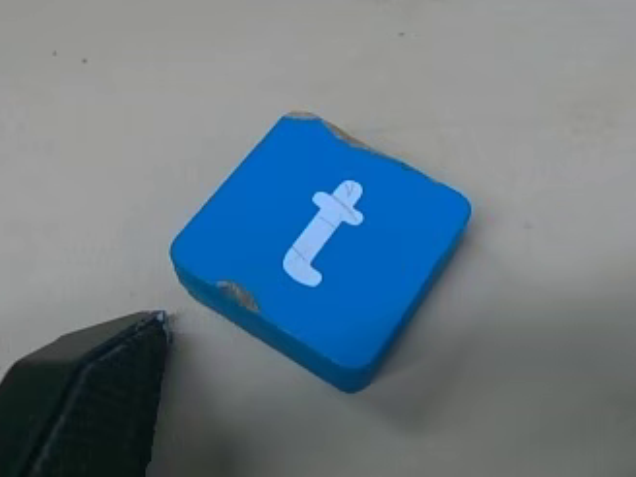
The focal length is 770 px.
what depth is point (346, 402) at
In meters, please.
About 0.104 m.

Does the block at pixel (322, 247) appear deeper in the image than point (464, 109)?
no

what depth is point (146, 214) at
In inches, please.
Around 4.7 in.

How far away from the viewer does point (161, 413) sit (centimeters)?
Estimated at 10.3 cm.

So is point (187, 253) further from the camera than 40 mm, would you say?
yes

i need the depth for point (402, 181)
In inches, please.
It's 4.2 in away.

